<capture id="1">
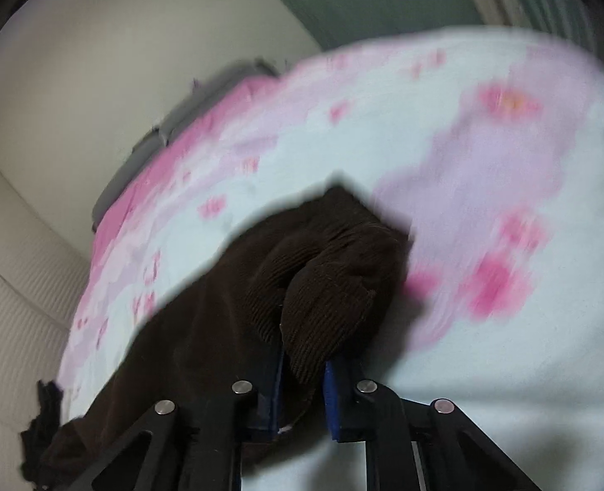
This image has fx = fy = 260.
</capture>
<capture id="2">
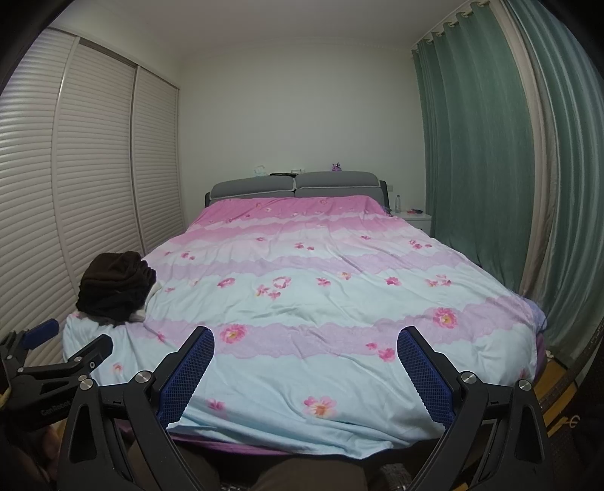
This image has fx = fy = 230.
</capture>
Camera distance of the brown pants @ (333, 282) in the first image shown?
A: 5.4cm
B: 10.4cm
B
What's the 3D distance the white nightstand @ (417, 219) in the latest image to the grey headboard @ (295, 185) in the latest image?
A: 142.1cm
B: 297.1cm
A
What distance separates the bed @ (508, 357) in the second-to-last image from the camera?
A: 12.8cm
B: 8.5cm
B
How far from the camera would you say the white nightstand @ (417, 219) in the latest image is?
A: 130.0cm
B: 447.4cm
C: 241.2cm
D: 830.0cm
C
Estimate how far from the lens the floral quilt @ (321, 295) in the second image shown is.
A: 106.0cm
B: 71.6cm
B
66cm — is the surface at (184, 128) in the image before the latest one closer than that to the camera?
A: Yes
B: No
B
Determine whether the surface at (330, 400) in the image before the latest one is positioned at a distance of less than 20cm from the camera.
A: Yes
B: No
A
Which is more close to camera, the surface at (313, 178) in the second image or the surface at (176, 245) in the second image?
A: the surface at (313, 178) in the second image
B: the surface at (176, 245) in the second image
B
